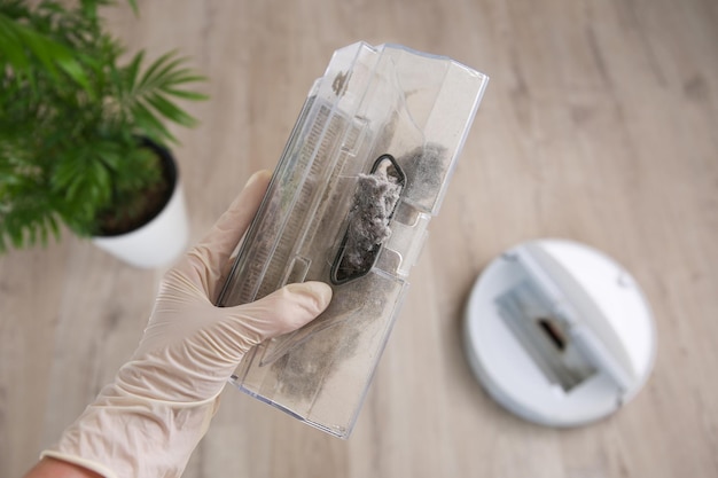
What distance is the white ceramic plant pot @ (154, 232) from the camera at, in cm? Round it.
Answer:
108
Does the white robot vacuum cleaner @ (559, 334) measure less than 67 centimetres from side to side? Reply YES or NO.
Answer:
YES
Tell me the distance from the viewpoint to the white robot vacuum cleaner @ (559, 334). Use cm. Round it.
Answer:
116
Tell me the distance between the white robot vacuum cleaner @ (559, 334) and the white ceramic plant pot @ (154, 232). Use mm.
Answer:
714
